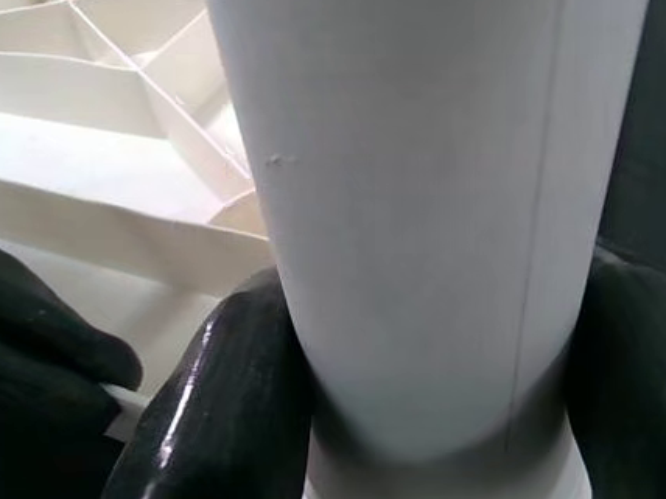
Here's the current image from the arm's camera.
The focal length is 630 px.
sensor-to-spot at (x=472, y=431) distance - 6.9 cm
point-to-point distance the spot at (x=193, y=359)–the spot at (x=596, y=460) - 4.6 cm
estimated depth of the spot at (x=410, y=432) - 7.0 cm
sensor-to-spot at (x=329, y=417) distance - 7.5 cm
